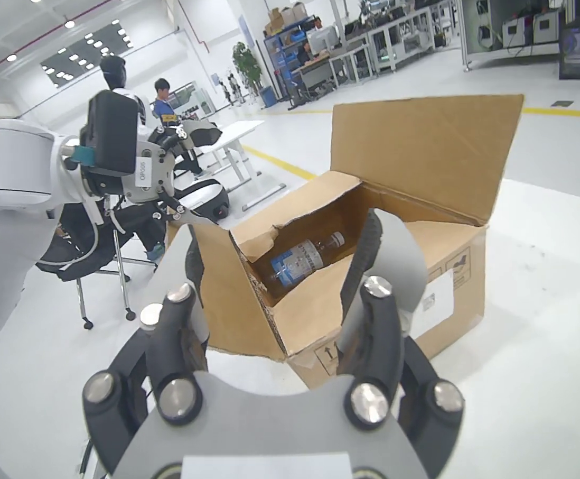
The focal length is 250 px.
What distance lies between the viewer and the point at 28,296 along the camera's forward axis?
108.63 inches

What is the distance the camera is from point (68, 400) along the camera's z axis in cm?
134.1

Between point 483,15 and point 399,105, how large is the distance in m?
3.752

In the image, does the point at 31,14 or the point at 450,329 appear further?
the point at 31,14

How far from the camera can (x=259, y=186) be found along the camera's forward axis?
237.4cm

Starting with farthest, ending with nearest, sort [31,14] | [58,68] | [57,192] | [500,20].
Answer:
[58,68]
[31,14]
[500,20]
[57,192]

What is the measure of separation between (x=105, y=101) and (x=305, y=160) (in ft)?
8.839

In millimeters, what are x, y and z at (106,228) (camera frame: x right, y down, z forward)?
(-1288, -70, 1685)

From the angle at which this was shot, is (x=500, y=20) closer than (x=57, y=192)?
No

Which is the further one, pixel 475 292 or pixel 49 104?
pixel 49 104

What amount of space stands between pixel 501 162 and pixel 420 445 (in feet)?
0.792

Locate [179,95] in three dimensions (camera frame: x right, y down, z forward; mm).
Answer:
(-2936, -3731, 6262)

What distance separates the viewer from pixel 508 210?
45.2 centimetres

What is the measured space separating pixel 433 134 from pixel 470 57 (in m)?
3.783

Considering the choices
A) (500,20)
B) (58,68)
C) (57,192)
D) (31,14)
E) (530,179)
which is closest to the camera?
(57,192)

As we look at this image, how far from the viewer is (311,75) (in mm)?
5306

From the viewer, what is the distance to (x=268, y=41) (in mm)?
5573

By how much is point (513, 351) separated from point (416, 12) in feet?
19.027

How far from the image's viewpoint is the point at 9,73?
4641mm

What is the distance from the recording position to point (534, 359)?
0.927 ft

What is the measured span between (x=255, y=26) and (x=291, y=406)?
23.334 ft

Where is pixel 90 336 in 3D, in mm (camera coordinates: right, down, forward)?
(-1442, 701, 1729)

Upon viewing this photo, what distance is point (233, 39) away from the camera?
20.158 feet
